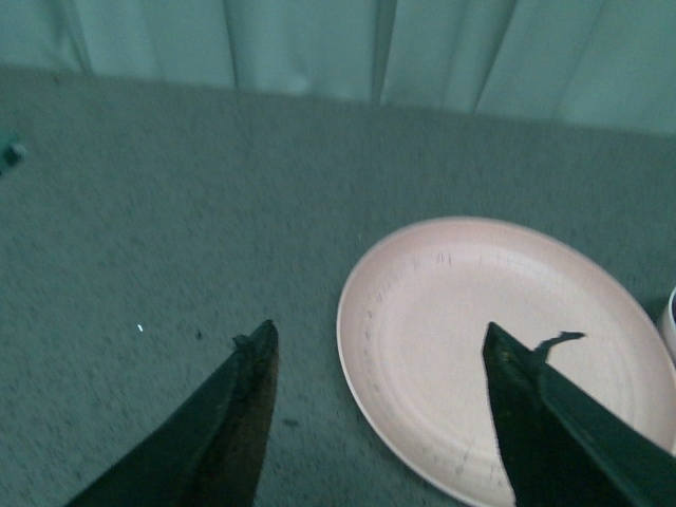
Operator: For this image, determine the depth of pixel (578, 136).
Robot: about 52.7 cm
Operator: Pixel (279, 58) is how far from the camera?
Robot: about 53.7 cm
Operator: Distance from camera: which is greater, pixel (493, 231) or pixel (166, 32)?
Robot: pixel (166, 32)
